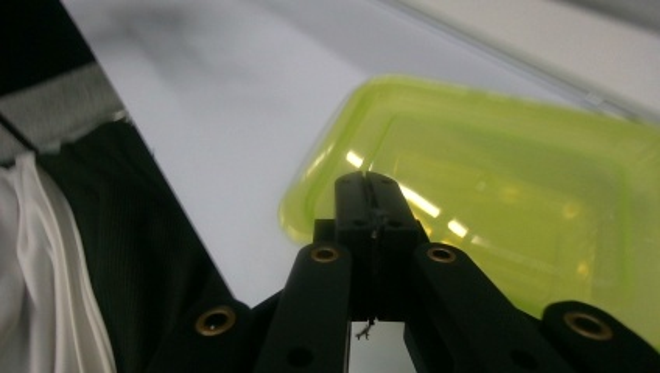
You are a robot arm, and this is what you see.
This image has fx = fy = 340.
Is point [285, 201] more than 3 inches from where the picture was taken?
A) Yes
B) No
A
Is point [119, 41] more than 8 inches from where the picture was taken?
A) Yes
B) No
A
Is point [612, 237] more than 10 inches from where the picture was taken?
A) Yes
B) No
B
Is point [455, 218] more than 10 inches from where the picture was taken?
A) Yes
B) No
B
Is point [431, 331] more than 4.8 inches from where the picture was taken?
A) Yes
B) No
B
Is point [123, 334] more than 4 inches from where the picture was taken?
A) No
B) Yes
B
